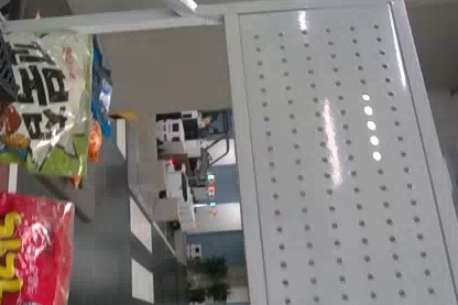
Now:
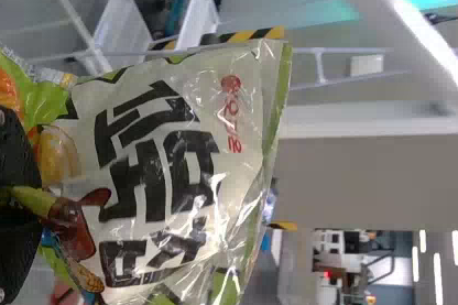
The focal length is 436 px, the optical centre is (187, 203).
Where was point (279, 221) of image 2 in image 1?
[119, 112]
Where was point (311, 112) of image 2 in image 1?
[114, 17]
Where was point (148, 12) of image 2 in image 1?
out of view
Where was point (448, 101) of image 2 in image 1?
[180, 10]
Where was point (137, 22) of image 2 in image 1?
out of view
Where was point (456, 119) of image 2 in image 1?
[186, 19]
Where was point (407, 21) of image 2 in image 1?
out of view
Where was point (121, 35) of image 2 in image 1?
out of view
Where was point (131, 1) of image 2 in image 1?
out of view
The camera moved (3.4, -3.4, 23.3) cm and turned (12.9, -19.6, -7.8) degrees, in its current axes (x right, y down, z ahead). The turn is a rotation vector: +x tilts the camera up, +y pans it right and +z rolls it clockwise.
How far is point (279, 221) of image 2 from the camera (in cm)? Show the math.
In image 1: (119, 112)
Lens distortion: small
Without the rotation = (119, 112) rotated by (-12.9, 19.6, 7.8) degrees = (276, 214)
Parallax in y = 214 - 221 = -7 px, too small to triangulate
Depth: about 232.7 cm
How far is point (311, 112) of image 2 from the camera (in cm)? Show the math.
In image 1: (114, 17)
Lens distortion: small
Without the rotation = (114, 17) rotated by (-12.9, 19.6, 7.8) degrees = (283, 126)
Parallax in x = 283 - 311 = -28 px
Pixels from centre = 283 - 187 = 96 px
Depth = (focal length * move right - pixels from centre * move ahead) / parallax = (436 * 3.4 - 96 * 23.3) / (-28) = (1482.4 - 2236.8) / (-28) = -754.4 / (-28) = 26.9 cm
